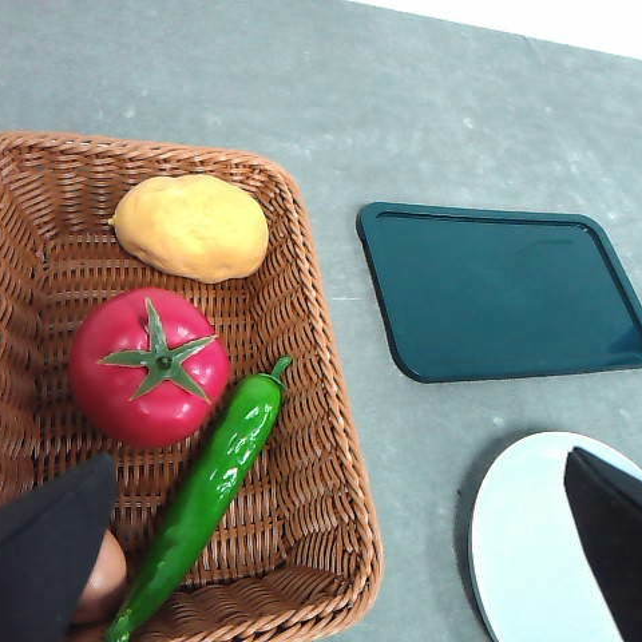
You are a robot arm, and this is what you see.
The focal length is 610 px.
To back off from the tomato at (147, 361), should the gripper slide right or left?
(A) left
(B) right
B
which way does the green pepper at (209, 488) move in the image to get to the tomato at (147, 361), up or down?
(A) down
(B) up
B
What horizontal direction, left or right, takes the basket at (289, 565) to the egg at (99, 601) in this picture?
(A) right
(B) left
B
